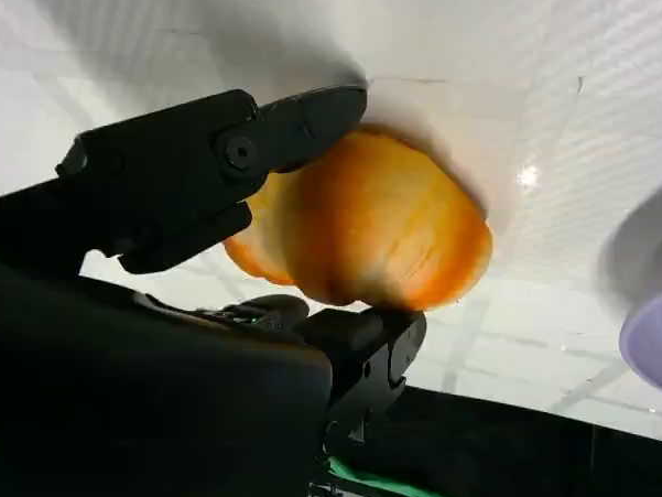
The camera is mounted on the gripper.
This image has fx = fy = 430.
Depth of pixel (576,117) from the viewer? Tell me briefly.
Somewhere near 4.3 inches.
At what distance from the camera does pixel (202,31) appear? Tell me briefly.
4.9 inches from the camera.
Give me the range from the camera to pixel (386,51). Tell me briefly.
4.4 inches.
What distance separates pixel (259,92) from the camera? Tell me briefly.
It's roughly 5.4 inches from the lens.
Compare pixel (586,166) with pixel (32,137): which one is closer to the camera? Tell me briefly.
Pretty sure it's pixel (586,166).
